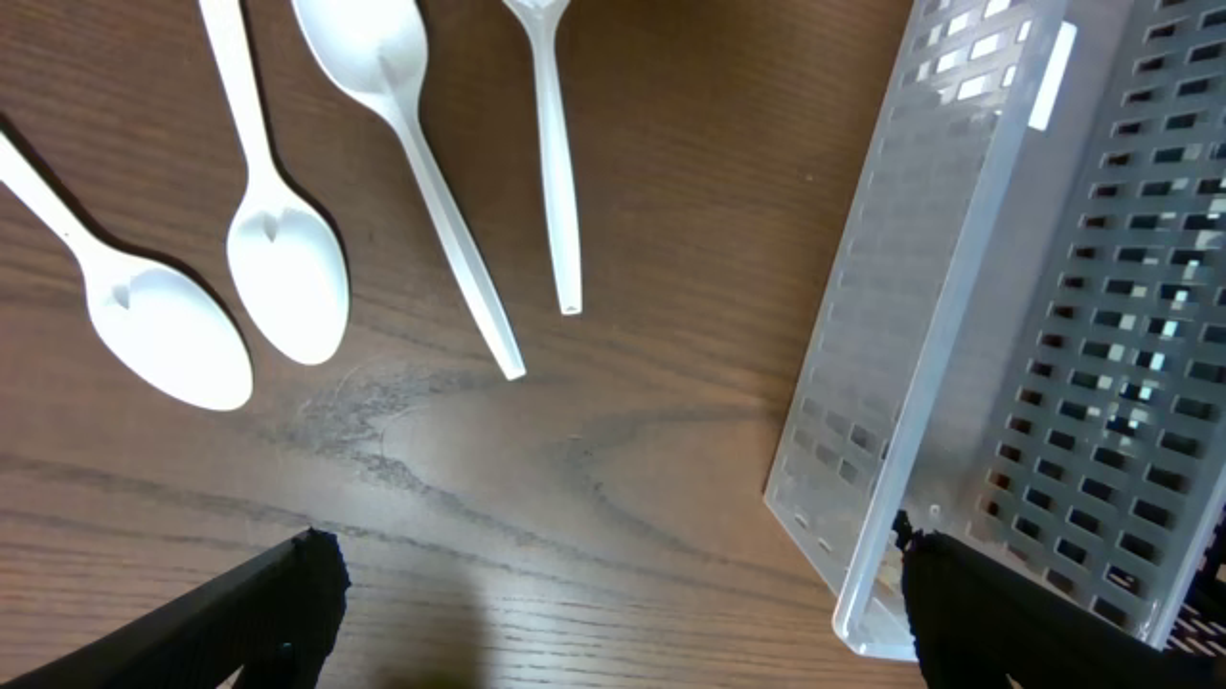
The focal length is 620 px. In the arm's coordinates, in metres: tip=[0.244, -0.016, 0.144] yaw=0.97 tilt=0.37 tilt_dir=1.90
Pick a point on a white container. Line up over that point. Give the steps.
White container: pixel (1010, 400)
Where the gripper would land: (525, 366)
Offset right in the picture: about 0.222 m
Offset up in the picture: about -0.022 m
Picture right, in the arm's axes = (cos(yaw), sin(yaw)) = (cos(0.97), sin(0.97)) = (0.565, 0.825)
Picture up, in the arm's axes = (-sin(yaw), cos(yaw)) = (-0.825, 0.565)
Move = offset right * picture right + offset up * picture up = 0.222 * (0.565, 0.825) + (-0.022) * (-0.825, 0.565) = (0.144, 0.171) m
New position = tip + move = (0.244, -0.016) + (0.144, 0.171) = (0.388, 0.155) m
Distance to move = sqrt(0.144^2 + 0.171^2) = 0.224 m
Lined up already (within 0.02 m)? 0.224 >= 0.02, so no
